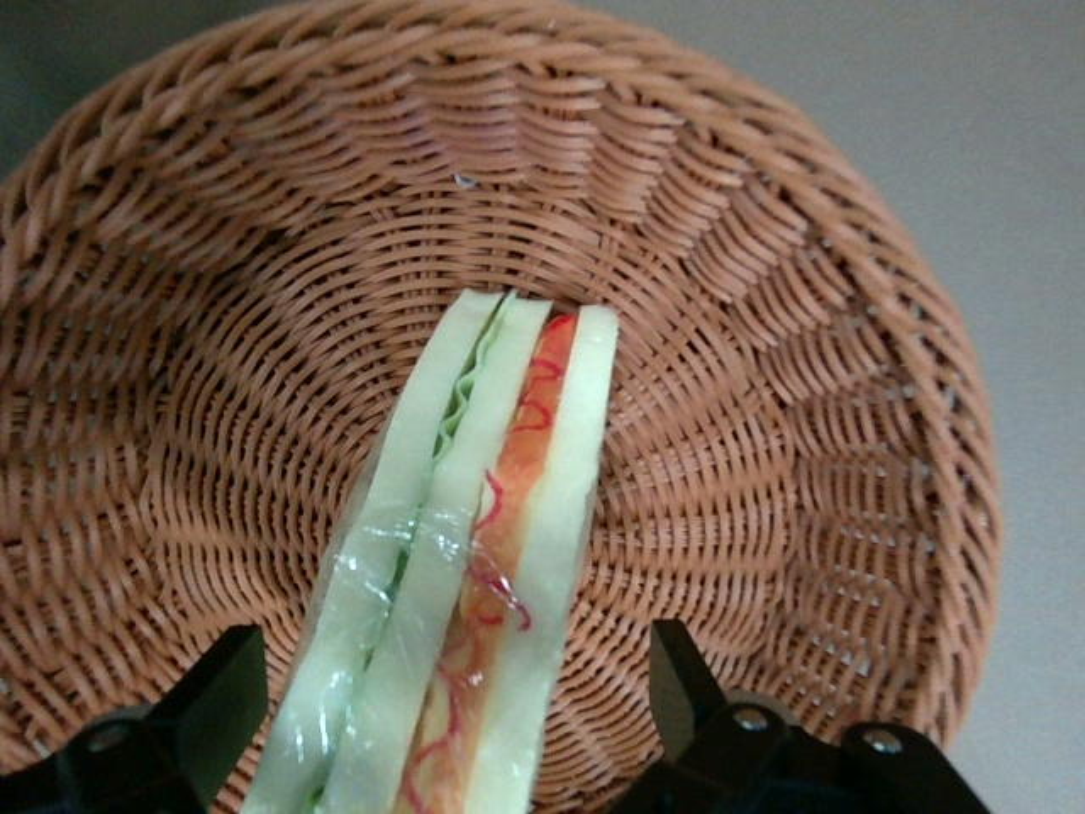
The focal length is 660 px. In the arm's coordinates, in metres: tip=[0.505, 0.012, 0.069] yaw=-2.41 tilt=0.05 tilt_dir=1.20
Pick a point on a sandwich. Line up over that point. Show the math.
Sandwich: pixel (467, 575)
Spot straight below the gripper: (498, 626)
Error right in the image ≈ -0.004 m
Error up in the image ≈ 0.022 m
Image right, in the arm's axes = (cos(yaw), sin(yaw)) = (cos(-2.41), sin(-2.41)) = (-0.744, -0.668)
Image up, in the arm's axes = (-sin(yaw), cos(yaw)) = (0.668, -0.744)
Move = error right × image right + error up × image up = -0.004 × (-0.744, -0.668) + 0.022 × (0.668, -0.744) = (0.018, -0.014) m
New position = tip + move = (0.505, 0.012) + (0.018, -0.014) = (0.523, -0.002) m
Distance to move = √(0.018² + (-0.014)²) = 0.023 m
Lined up already (within 0.02 m)? 0.023 ≥ 0.02, so no
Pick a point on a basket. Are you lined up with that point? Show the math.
Basket: pixel (763, 340)
Spot straight below the gripper: (498, 626)
Error right in the image ≈ 0.075 m
Error up in the image ≈ 0.067 m
Image right, in the arm's axes = (cos(yaw), sin(yaw)) = (cos(-2.41), sin(-2.41)) = (-0.744, -0.668)
Image up, in the arm's axes = (-sin(yaw), cos(yaw)) = (0.668, -0.744)
Move = error right × image right + error up × image up = 0.075 × (-0.744, -0.668) + 0.067 × (0.668, -0.744) = (-0.011, -0.100) m
New position = tip + move = (0.505, 0.012) + (-0.011, -0.100) = (0.494, -0.088) m
Distance to move = √((-0.011)² + (-0.100)²) = 0.101 m
Lined up (within 0.02 m)? 0.101 ≥ 0.02, so no
